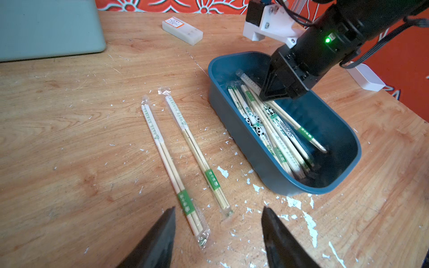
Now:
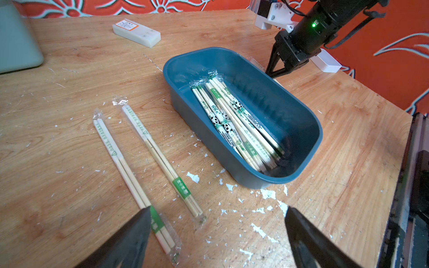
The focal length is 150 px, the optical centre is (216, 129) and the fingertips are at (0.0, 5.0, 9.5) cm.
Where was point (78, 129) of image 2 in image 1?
[129, 111]
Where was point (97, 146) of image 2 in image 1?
[143, 128]
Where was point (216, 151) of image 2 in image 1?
[247, 150]
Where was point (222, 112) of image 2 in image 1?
[255, 115]
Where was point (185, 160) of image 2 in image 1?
[216, 154]
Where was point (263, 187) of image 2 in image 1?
[289, 195]
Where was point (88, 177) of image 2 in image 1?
[134, 154]
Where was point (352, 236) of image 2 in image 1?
[380, 265]
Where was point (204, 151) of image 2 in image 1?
[235, 150]
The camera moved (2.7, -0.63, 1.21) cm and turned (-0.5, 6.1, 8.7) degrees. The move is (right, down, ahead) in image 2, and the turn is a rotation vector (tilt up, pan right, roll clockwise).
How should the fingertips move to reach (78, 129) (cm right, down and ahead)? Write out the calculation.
In image 1: (129, 111)
Lens distortion: small
Corrected for the turn = (129, 111) rotated by (0.5, -6.1, -8.7) degrees = (104, 124)
Parallax in x = 104 - 78 = 26 px
Pixels from centre = 104 - 216 = -112 px
Depth = (focal length * move right - pixels from centre * move ahead) / parallax = (150 * 2.7 - (-112) * 1.21) / 26 = (405 - (-135.52)) / 26 = 540.52 / 26 = 20.8 cm
Right of the camera = (x - centre x) * depth / focal length = (78 - 216) * 20.8 / 150 = -19.1 cm
Down from the camera = (y - centre y) * depth / focal length = (129 - 129) * 20.8 / 150 = 0.0 cm
From the fingertips = (right, down, depth) - fingertips = (-19.1, 0.0, 20.8) - (0.0, 5.0, 9.5) = (-19.1, -5.0, 11.3) cm
If I closed now, would that point be between the fingertips? no
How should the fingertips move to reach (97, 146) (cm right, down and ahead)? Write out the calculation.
In image 1: (143, 128)
Lens distortion: small
Corrected for the turn = (143, 128) rotated by (0.5, -6.1, -8.7) degrees = (123, 140)
Parallax in x = 123 - 97 = 26 px
Pixels from centre = 123 - 216 = -93 px
Depth = (focal length * move right - pixels from centre * move ahead) / parallax = (150 * 2.7 - (-93) * 1.21) / 26 = (405 - (-112.53)) / 26 = 517.53 / 26 = 19.9 cm
Right of the camera: about -15.8 cm
Down from the camera: about 2.1 cm
From the fingertips = (right, down, depth) - fingertips = (-15.8, 2.1, 19.9) - (0.0, 5.0, 9.5) = (-15.8, -2.9, 10.4) cm
If I closed now, would that point be between the fingertips? no
